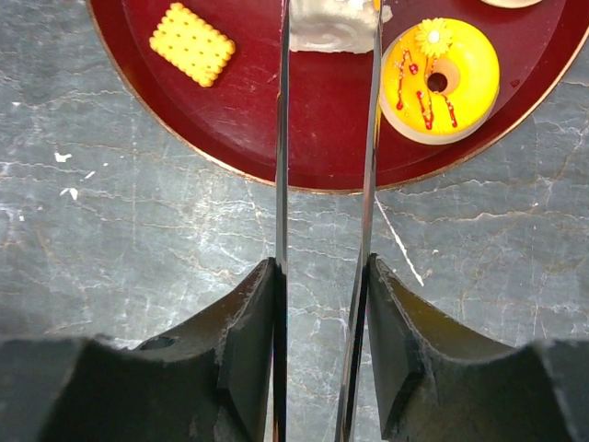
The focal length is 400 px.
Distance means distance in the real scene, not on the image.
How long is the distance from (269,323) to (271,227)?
147mm

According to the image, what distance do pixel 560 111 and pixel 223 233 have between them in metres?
0.227

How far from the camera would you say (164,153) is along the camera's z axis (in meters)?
0.269

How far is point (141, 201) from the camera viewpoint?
27.4cm

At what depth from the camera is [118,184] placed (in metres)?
0.276

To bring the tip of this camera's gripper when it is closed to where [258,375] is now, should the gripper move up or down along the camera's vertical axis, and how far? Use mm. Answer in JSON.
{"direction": "down", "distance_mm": 21}

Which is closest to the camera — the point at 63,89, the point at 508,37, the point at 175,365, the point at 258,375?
the point at 175,365

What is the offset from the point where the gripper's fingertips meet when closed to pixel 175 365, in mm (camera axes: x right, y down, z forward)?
(-25, 0, -101)

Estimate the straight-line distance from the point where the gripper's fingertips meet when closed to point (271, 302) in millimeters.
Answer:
32

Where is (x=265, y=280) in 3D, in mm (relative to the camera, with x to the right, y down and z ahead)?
(-8, 18, 119)

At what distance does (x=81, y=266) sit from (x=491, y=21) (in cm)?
31.0

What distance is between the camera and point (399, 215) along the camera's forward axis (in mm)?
251

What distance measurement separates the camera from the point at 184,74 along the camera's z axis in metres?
0.257

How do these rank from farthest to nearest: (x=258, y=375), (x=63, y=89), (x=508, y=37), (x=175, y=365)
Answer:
(x=63, y=89)
(x=508, y=37)
(x=258, y=375)
(x=175, y=365)

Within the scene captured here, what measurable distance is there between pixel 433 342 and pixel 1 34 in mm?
333

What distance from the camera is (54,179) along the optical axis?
0.282 m

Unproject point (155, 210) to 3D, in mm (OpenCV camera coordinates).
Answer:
(-92, -7, 274)

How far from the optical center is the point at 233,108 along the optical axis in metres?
0.256

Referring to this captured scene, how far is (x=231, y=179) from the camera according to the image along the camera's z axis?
264mm

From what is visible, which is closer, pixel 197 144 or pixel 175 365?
pixel 175 365

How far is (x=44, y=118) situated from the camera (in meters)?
0.279

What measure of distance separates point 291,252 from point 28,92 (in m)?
0.205

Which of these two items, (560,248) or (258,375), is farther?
(560,248)

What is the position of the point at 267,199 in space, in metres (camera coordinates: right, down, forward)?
(-0.017, -0.014, 0.262)

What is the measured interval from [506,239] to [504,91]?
0.092 m

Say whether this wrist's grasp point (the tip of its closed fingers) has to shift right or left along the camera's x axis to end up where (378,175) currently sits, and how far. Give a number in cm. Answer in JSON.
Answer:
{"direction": "right", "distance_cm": 4.1}

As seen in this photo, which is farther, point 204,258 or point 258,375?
point 204,258
